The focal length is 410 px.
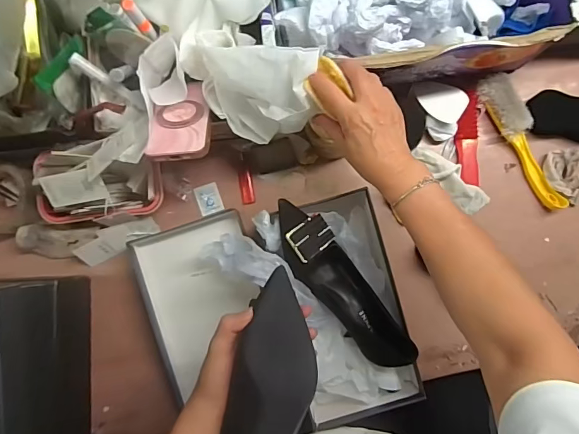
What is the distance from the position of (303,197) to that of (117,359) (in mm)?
369

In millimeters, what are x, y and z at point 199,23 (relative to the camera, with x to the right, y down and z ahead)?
(-110, -240, 525)

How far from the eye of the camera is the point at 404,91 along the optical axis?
650 millimetres

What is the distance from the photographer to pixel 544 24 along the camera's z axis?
1.761 ft

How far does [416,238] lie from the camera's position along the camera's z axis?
40.9cm

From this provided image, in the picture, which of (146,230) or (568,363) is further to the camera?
(146,230)

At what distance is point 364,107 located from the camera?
420 mm

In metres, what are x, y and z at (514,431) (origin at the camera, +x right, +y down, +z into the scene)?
(0.161, 0.153, 0.283)

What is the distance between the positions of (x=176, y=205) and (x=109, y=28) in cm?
24.6

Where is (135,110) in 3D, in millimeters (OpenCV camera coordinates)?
(-194, -135, 547)

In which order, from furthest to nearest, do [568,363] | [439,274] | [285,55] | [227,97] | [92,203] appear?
[92,203] → [227,97] → [285,55] → [439,274] → [568,363]

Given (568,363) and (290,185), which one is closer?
(568,363)

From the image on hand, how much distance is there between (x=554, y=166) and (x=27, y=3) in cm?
74.7

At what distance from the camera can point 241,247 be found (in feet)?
1.90

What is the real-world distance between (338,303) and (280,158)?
23.2cm

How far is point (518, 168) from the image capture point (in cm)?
62.9

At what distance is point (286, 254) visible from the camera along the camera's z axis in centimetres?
54.1

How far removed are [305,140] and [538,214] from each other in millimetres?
386

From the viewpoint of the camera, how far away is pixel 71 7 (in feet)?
1.72

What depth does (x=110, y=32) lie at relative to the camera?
0.53 m

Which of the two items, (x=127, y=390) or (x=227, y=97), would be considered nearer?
(x=227, y=97)

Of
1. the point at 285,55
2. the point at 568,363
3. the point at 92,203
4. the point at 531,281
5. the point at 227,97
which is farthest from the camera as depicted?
the point at 531,281

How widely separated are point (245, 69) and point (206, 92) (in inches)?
3.15
